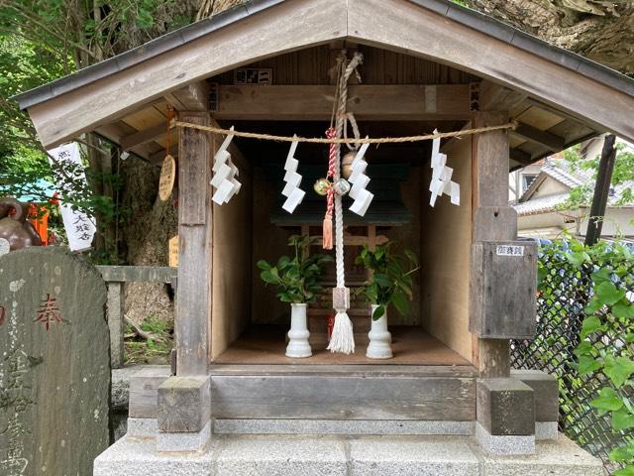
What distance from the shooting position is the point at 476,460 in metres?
2.61

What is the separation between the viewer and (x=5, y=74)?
5926 mm

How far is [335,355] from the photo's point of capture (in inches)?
133

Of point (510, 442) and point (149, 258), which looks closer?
point (510, 442)

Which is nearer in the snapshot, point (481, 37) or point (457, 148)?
point (481, 37)

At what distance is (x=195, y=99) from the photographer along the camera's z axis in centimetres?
277

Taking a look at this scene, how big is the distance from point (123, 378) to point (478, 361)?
3.23m

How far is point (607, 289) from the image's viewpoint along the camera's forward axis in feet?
9.00

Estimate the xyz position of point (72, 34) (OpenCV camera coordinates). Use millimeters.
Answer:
(-3261, -2719, 5941)

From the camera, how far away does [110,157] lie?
633 cm

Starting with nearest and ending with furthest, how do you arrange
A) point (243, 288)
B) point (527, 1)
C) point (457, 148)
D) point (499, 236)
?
1. point (499, 236)
2. point (457, 148)
3. point (243, 288)
4. point (527, 1)

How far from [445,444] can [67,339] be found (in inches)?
108

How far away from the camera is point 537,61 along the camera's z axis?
2.43 meters

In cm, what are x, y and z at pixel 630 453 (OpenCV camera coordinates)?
(181, 124, 257)

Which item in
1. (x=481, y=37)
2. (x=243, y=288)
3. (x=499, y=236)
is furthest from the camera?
(x=243, y=288)

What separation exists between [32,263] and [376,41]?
9.51ft

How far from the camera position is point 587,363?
2.94 metres

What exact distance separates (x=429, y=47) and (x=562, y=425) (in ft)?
10.9

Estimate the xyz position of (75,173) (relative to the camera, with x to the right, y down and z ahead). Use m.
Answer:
(-3.27, -0.88, 6.02)

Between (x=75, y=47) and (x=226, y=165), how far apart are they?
432 cm

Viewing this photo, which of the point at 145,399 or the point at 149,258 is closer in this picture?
the point at 145,399

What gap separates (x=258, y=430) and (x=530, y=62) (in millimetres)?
2784

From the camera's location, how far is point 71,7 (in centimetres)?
549
